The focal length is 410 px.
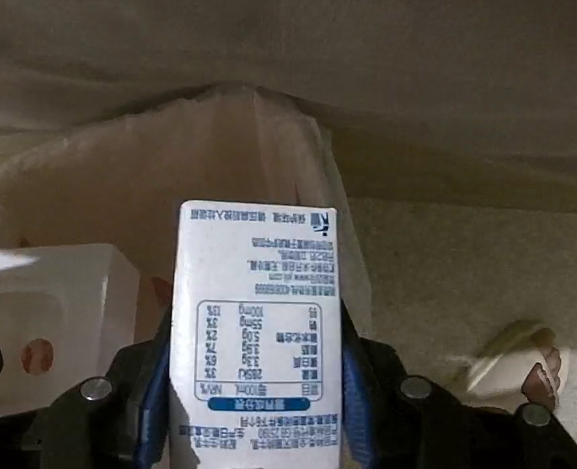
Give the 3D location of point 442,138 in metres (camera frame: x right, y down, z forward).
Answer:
(0.101, -0.061, 0.251)

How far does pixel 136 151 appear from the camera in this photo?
0.868 feet

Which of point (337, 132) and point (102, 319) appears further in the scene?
point (337, 132)

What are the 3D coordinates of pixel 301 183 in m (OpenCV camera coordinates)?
(0.008, -0.032, 0.254)

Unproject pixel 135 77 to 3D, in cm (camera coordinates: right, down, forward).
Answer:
(-7.8, -8.1, 19.2)

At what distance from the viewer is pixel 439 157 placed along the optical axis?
292 millimetres

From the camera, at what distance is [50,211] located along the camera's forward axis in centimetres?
28.1

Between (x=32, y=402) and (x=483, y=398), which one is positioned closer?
(x=32, y=402)

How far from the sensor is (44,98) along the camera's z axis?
0.643 feet

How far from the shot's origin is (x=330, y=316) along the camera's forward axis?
97mm

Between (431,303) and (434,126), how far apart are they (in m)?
0.25

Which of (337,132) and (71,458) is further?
(337,132)

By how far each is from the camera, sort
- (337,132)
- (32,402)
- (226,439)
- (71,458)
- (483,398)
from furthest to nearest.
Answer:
(483,398) > (337,132) > (32,402) > (226,439) > (71,458)

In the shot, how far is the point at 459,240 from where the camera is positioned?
446 millimetres

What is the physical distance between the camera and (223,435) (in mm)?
82

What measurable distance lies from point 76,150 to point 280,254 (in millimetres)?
209

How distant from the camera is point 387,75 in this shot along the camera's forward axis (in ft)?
0.59

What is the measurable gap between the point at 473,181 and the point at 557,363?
0.713 ft

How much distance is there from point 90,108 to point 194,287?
0.18 meters

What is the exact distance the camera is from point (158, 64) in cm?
18.1

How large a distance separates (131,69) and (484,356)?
0.44m

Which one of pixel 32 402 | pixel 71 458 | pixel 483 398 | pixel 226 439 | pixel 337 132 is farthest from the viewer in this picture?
pixel 483 398

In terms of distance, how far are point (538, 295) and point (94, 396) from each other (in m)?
0.50
